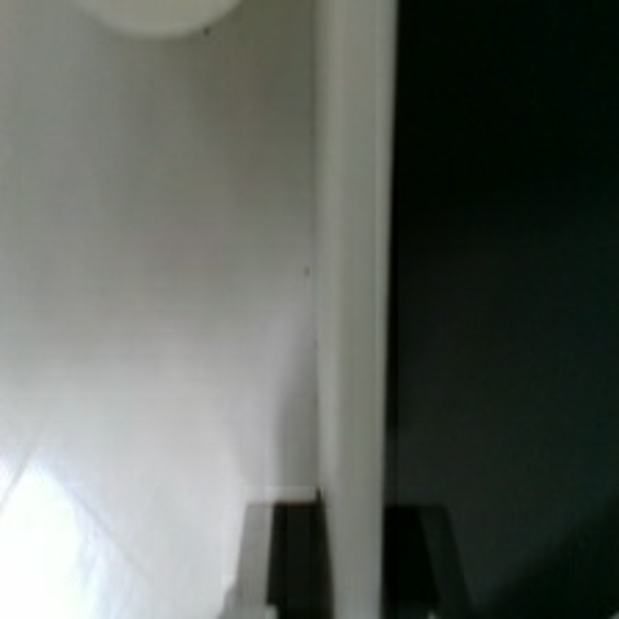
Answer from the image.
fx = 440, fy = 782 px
[request] Estimate the camera's range to pixel (x=578, y=443). Answer in millimeters. Roughly is fine.
[reply] 125
[request] Depth to pixel (x=498, y=565), please. Answer in millimeters. Roughly is fine.
[reply] 133
[request] I need to know: is pixel (x=595, y=404) over 75 millimetres from the camera? (Y/N)
[reply] Y
[request] Distance of pixel (x=578, y=443) relative to pixel (x=498, y=565) (millimeters)? Roughly is fine.
[reply] 31
